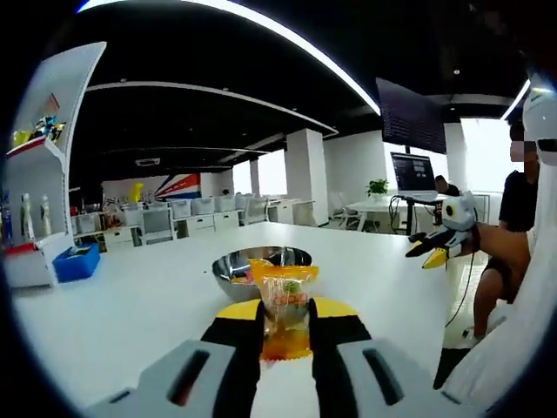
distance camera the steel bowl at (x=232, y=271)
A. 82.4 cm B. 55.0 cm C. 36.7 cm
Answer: C
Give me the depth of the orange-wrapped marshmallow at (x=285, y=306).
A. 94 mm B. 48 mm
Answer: A
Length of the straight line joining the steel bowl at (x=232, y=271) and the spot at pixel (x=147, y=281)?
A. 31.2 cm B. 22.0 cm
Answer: A
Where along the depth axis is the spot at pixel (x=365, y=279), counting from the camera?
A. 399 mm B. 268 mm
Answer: A
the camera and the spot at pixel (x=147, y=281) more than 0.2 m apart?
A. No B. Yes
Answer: B
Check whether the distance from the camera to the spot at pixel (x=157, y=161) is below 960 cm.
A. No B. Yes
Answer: B
